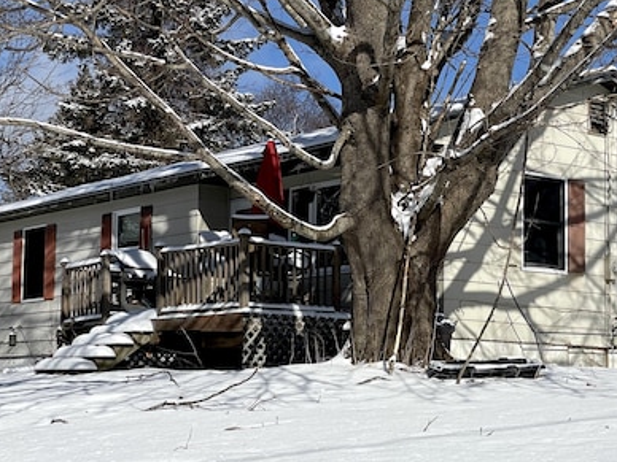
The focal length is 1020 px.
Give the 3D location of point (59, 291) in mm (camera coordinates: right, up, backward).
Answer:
(-4630, -1128, -19115)

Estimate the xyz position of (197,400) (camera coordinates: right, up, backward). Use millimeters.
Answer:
(-837, -1289, -7723)

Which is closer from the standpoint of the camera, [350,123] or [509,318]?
[350,123]

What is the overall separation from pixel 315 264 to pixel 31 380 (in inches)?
153

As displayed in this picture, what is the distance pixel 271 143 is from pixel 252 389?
17.4 ft

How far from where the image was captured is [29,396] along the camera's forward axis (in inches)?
366

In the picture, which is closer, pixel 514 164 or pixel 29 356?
pixel 514 164

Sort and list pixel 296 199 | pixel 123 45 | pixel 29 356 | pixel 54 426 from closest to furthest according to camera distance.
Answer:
pixel 54 426 < pixel 296 199 < pixel 29 356 < pixel 123 45

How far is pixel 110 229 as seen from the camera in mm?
18246

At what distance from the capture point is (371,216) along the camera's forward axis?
9815 mm

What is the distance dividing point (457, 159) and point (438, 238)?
1.06 metres

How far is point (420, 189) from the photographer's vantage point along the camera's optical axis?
366 inches

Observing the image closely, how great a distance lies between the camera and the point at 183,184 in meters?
16.6

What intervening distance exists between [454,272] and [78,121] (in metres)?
16.8

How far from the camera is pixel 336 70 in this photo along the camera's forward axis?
33.7 feet

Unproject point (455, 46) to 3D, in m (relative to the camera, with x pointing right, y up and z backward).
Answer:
(1.50, 1.88, -10.49)

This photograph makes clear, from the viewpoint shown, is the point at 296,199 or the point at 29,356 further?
the point at 29,356

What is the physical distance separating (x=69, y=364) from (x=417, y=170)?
207 inches

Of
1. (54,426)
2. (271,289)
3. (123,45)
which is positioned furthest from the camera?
(123,45)

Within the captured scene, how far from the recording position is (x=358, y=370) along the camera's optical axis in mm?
8982

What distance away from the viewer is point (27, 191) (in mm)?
27911

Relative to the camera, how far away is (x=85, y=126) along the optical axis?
2779 cm

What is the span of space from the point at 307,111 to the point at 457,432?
102 feet
